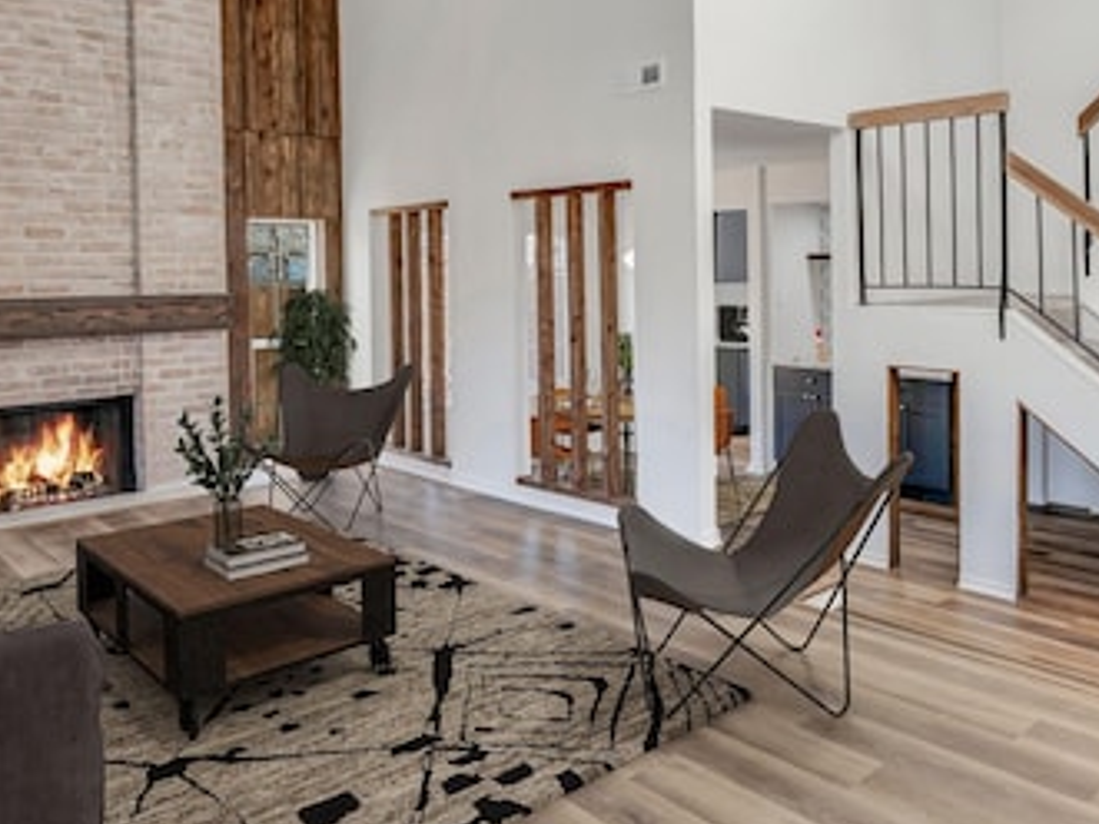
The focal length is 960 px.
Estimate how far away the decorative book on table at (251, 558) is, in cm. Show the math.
Endpoints: (205, 563), (307, 546)
True size: about 36.2 cm
Size in the image = sqrt((307 - 205)^2 + (563 - 546)^2) = 103 px
Depth = focal length * true size / size in the image = 960 * 36.2 / 103 = 337.4 cm
